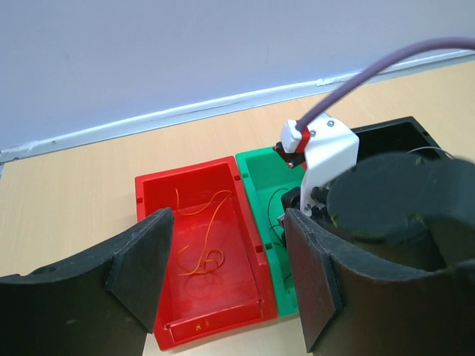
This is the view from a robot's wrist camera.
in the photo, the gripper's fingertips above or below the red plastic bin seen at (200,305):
above
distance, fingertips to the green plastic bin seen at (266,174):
24 cm
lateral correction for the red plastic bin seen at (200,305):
left
